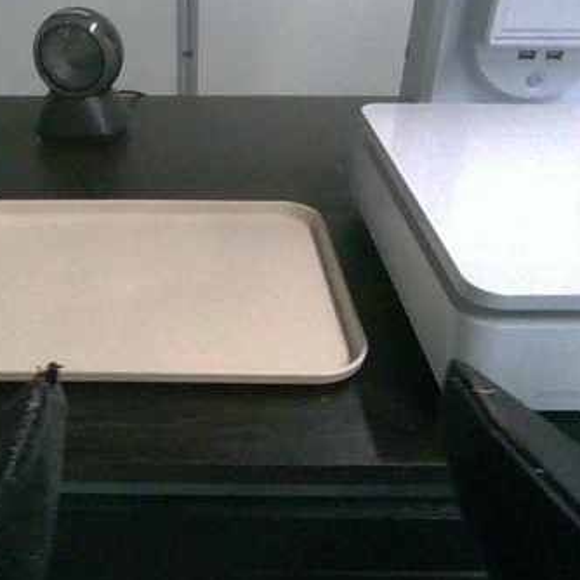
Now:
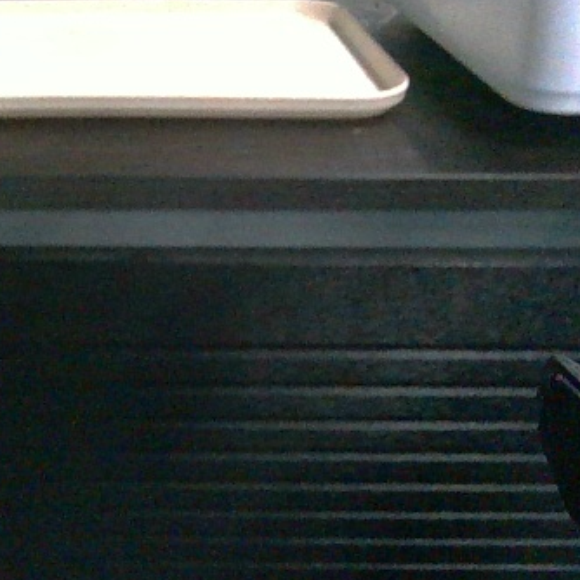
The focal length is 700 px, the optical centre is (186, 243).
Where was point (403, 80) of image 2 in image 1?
[364, 346]
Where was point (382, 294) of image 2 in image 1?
[340, 537]
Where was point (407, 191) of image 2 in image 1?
[357, 473]
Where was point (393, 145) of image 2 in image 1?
[350, 418]
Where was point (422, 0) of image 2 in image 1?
[385, 240]
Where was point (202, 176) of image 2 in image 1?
[199, 460]
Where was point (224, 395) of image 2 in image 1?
out of view
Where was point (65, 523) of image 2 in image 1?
out of view
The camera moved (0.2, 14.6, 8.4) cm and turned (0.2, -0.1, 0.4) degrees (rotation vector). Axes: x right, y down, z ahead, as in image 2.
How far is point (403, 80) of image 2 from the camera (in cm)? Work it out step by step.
Match in image 1: (364, 346)
Lens distortion: small
Without the rotation = (364, 346) rotated by (-0.2, 0.1, -0.4) degrees = (366, 347)
Parallax in y = 347 - 80 = 267 px
Pixels from centre = 347 - 243 = 104 px
Depth = (focal length × move down - pixels from centre × move ahead) / parallax = (700 × 14.6 - 104 × 8.4) / 267 = (10220 - 873.6) / 267 = 9346.4 / 267 = 35.0 cm
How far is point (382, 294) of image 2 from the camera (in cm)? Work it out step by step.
Match in image 1: (340, 537)
Lens distortion: small
Without the rotation = (340, 537) rotated by (-0.2, 0.1, -0.4) degrees = (344, 539)
Parallax in y = 539 - 294 = 245 px
Pixels from centre = 539 - 243 = 296 px
Depth = (focal length × move down - pixels from centre × move ahead) / parallax = (700 × 14.6 - 296 × 8.4) / 245 = (10220 - 2486.4) / 245 = 7733.6 / 245 = 31.6 cm
